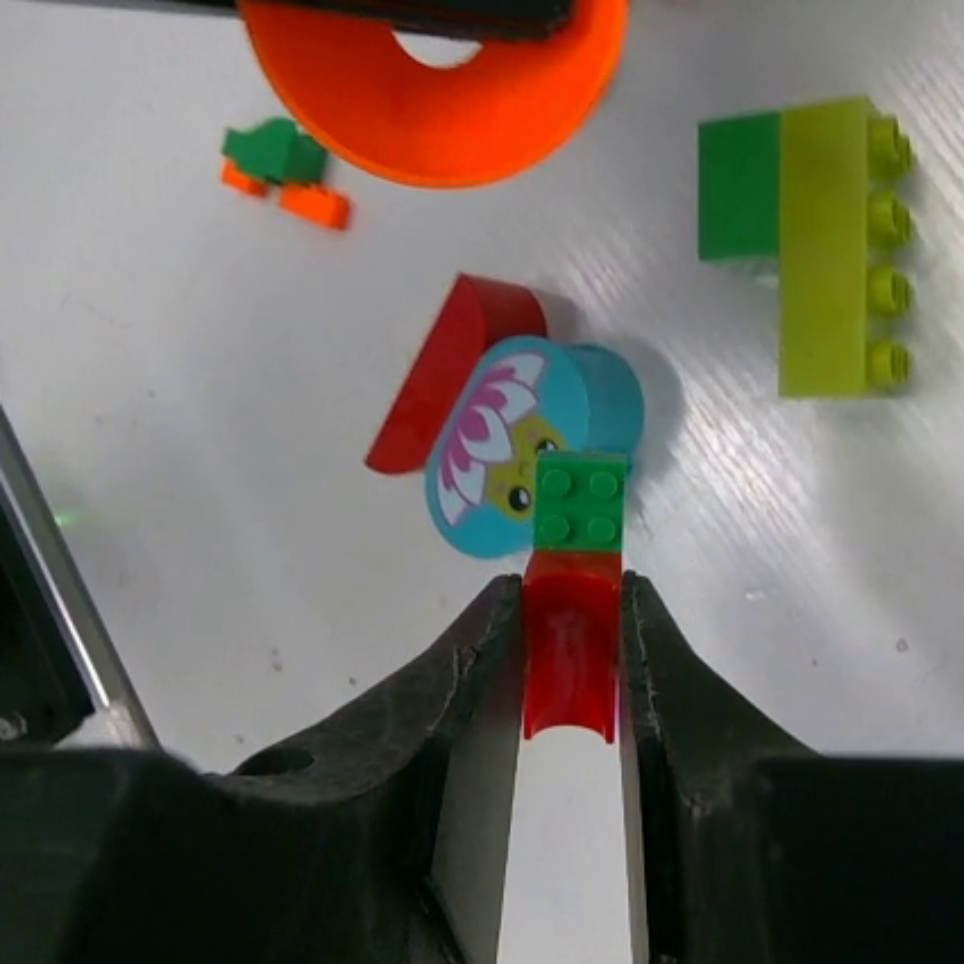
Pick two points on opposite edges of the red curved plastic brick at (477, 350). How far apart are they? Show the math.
True size ≈ 5.9 cm
Opposite edges: (413, 470), (513, 284)
Size in pixels = √((513 - 413)² + (470 - 284)²) = 211 px
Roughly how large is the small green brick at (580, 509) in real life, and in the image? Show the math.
True size ≈ 1.6 cm
Opposite edges: (579, 549), (583, 454)
Size in pixels = √((583 - 579)² + (549 - 454)²) = 95 px
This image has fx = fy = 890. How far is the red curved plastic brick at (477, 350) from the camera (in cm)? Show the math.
Depth = focal length · true size / size in pixels = 890 · 5.9 / 211 = 24.9 cm
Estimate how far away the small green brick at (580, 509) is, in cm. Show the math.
Depth = focal length · true size / size in pixels = 890 · 1.6 / 95 = 15.0 cm
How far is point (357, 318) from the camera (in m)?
0.297
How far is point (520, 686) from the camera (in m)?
0.130
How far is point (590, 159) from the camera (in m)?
0.251
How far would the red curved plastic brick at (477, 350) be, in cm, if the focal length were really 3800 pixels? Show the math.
Depth = focal length · true size / size in pixels = 3800 · 5.9 / 211 = 106.3 cm
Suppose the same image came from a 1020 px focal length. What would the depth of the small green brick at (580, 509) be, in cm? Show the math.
Depth = focal length · true size / size in pixels = 1020 · 1.6 / 95 = 17.2 cm
